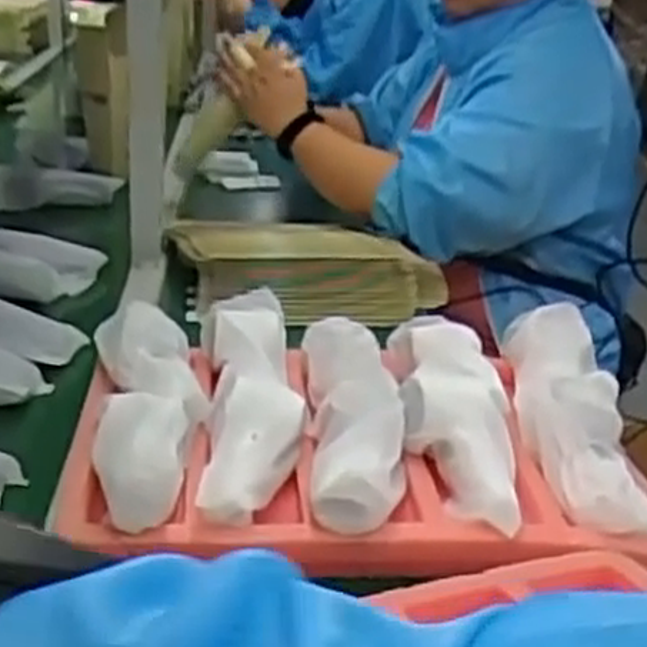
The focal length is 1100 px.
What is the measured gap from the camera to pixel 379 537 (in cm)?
70.7

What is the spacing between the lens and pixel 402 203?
132.0 cm

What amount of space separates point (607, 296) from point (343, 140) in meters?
0.437

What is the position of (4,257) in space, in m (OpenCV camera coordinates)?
(-0.332, -0.068, 1.133)

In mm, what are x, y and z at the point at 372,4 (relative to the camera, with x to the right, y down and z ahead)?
(79, -532, 1901)

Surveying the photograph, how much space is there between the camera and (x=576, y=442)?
802 millimetres

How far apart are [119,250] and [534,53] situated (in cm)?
61.3

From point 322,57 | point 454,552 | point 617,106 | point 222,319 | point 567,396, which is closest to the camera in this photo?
point 454,552

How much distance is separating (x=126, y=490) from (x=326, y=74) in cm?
140.6

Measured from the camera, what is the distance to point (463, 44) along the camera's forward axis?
1406 mm

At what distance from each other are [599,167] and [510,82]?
14.8 cm

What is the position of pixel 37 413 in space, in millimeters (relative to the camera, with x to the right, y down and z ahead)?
(-253, 79, 954)

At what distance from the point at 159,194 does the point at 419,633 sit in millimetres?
1149

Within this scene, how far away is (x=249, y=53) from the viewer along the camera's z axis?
1.477m

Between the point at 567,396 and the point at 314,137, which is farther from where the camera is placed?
the point at 314,137

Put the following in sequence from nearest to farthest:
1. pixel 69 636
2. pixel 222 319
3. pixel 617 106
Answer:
pixel 69 636, pixel 222 319, pixel 617 106

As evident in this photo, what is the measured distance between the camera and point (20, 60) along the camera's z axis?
2467 mm

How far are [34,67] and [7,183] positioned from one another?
3.823 ft

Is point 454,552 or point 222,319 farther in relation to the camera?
point 222,319

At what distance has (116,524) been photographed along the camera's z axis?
68.8 cm

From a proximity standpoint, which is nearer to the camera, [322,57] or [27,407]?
[27,407]

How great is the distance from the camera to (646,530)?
73.5 centimetres

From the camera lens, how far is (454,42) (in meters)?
1.405
